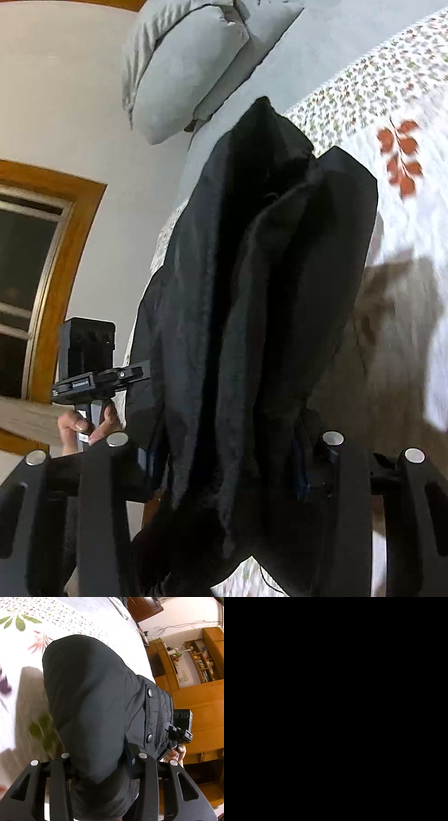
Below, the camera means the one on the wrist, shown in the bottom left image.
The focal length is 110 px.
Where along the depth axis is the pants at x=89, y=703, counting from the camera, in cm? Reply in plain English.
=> From the lens, the pants at x=89, y=703 are about 8.3 centimeters away.
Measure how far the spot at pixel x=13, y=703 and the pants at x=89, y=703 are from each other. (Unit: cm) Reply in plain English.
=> Taking depth into account, the spot at pixel x=13, y=703 and the pants at x=89, y=703 are 13.4 centimeters apart.
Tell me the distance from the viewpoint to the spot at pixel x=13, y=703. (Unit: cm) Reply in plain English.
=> The distance between the lens and the spot at pixel x=13, y=703 is 10.8 centimeters.
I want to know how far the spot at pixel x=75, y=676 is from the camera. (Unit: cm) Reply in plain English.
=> The distance from the camera to the spot at pixel x=75, y=676 comes out to 8.6 centimeters.
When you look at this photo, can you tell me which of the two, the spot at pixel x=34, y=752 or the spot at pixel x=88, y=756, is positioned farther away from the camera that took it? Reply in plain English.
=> Between the spot at pixel x=88, y=756 and the spot at pixel x=34, y=752, the one that lies farther from the camera is the spot at pixel x=34, y=752.
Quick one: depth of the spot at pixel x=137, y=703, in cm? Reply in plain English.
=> The spot at pixel x=137, y=703 appears at a camera distance of 16.3 centimeters.
